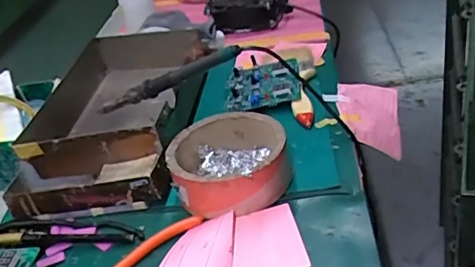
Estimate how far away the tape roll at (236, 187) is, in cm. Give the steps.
Edge pixels: (166, 164), (291, 164)
Physical size across the line of sight: about 13.2 cm
Apparent size = 291 - 166 = 125 px
Focal length: about 500 px
Depth = focal length * physical size / apparent size = 500 * 13.2 / 125 = 52.8 cm
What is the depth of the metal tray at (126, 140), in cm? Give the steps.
Edge pixels: (11, 212), (204, 36)
Physical size across the line of sight: about 33.8 cm
Apparent size = sqrt((204 - 11)^2 + (212 - 36)^2) = 261 px
Depth = focal length * physical size / apparent size = 500 * 33.8 / 261 = 64.8 cm
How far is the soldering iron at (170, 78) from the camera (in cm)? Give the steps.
Edge pixels: (102, 112), (236, 45)
Physical size across the line of sight: about 17.4 cm
Apparent size = sqrt((236 - 102)^2 + (112 - 45)^2) = 150 px
Depth = focal length * physical size / apparent size = 500 * 17.4 / 150 = 58.0 cm
